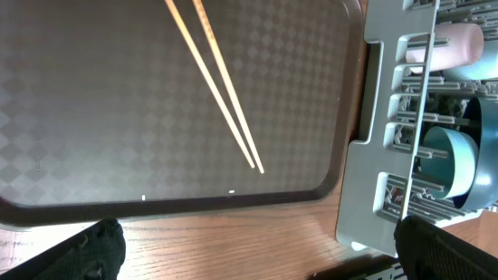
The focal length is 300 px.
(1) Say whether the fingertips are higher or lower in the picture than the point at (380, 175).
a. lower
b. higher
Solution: a.
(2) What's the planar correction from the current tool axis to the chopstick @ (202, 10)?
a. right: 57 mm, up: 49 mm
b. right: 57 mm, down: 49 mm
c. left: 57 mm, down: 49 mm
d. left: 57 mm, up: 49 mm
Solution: d.
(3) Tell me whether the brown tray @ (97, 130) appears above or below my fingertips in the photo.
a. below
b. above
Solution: b.
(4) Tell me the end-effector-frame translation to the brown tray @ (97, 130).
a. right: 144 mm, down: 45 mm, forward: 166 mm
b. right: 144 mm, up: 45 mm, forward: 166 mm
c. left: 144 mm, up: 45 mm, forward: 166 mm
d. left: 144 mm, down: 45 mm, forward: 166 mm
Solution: d.
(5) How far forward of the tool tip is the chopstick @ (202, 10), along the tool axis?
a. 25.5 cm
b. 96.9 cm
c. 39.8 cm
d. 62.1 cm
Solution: a.
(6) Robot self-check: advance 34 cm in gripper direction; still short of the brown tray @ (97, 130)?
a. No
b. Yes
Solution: a.
